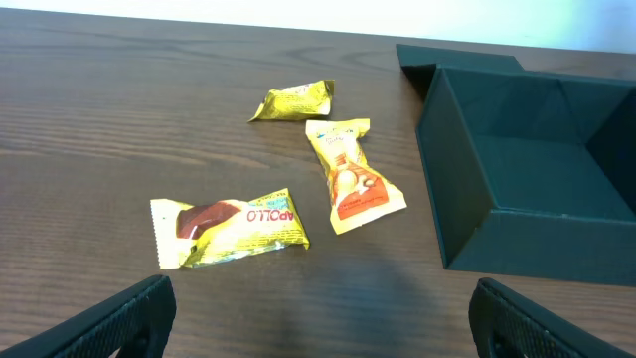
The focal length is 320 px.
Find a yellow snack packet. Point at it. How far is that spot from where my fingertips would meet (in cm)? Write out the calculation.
Where the fingertips would meet: at (316, 293), depth ≈ 9.5 cm
Yellow snack packet: at (222, 232), depth ≈ 23.8 cm
Forward = object depth - fingertip depth = 23.8 - 9.5 = 14.3 cm
Right of the fingertips ≈ -7.1 cm
Down from the fingertips ≈ 0.5 cm
Straight-line distance = sqrt(forward^2 + right^2 + down^2) = sqrt(14.3^2 + (-7.1)^2 + 0.5^2) = 16.0 cm
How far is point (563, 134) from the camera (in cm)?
36.4
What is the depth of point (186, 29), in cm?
53.5
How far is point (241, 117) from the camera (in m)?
0.373
